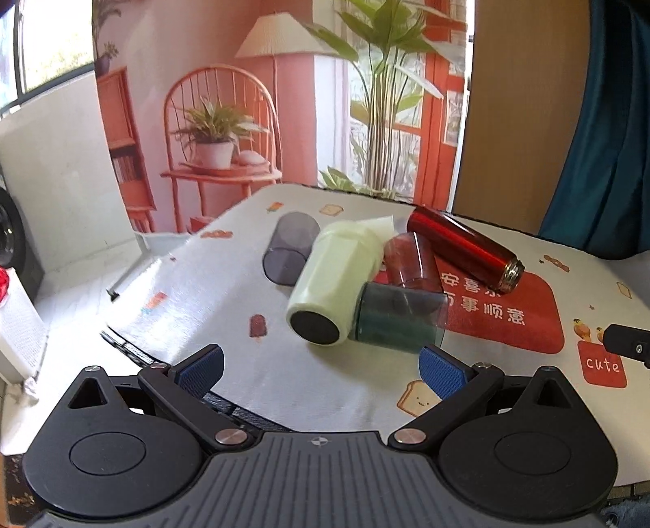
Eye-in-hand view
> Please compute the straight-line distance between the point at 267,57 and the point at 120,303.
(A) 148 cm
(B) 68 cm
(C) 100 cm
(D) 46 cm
B
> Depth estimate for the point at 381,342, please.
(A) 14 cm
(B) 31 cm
B
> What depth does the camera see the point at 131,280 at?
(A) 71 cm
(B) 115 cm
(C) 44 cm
B
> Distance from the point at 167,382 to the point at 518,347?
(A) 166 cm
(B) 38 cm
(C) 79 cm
B
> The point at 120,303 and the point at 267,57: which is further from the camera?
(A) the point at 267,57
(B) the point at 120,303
A
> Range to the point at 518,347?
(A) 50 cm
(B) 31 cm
B
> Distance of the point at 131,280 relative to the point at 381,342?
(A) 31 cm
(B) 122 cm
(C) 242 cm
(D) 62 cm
B
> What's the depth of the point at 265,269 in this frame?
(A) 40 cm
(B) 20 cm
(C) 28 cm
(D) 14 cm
A
